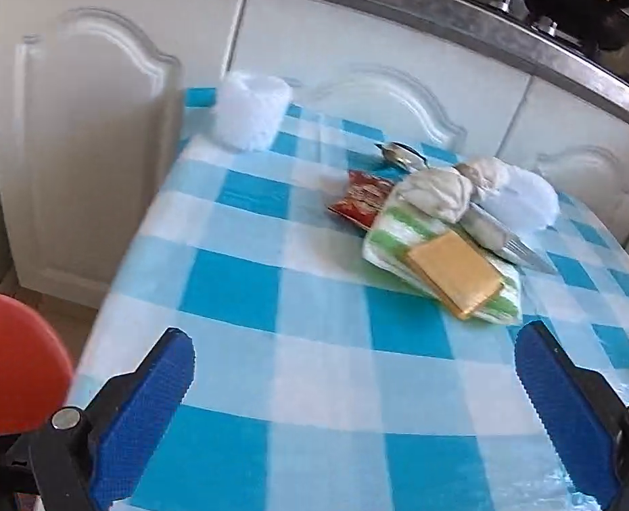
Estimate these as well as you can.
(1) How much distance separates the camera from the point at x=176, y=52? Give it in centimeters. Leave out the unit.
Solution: 46.9
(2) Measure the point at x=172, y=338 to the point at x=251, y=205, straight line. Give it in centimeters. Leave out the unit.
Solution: 22.1
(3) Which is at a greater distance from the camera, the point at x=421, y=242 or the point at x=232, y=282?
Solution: point at x=421, y=242
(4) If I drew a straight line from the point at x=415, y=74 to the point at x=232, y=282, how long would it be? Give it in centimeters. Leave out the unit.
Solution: 40.1
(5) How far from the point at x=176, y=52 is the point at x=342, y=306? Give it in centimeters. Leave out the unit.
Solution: 41.0
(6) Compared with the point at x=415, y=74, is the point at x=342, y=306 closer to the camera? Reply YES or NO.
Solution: YES.
